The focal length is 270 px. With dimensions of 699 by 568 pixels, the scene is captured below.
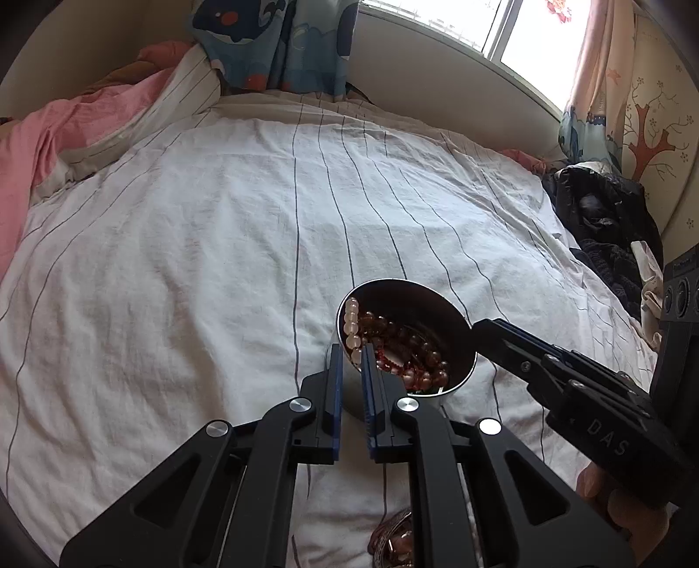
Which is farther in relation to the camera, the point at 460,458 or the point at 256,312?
the point at 256,312

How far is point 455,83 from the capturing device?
2.486ft

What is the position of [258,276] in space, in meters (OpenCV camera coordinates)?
(-0.070, -0.007, 0.204)

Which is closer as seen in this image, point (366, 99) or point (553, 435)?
point (553, 435)

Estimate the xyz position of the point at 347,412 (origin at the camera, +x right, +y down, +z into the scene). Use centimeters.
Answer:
(0.0, 7.9, 15.3)

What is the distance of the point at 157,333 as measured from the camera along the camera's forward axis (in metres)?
0.137

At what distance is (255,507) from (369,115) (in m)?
0.885

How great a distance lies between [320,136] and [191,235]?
45.0cm

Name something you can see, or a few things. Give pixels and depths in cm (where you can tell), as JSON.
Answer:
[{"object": "pale pink bead bracelet", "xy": [352, 326]}, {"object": "round metal tin", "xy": [457, 321], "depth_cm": 18.6}, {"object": "white striped sheet", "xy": [197, 262], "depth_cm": 18.0}, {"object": "pink blanket", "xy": [48, 144]}]

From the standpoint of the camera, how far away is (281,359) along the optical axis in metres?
0.167

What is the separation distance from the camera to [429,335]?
0.196 m

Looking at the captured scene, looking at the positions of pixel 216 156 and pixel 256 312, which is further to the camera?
pixel 216 156

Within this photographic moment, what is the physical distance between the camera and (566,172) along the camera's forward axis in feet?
1.842

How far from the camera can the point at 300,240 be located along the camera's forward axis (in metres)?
0.253

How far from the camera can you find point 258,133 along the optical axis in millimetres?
474

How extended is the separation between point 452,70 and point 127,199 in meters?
1.089

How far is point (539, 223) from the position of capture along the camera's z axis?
0.522 metres

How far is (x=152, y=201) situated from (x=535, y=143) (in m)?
1.439
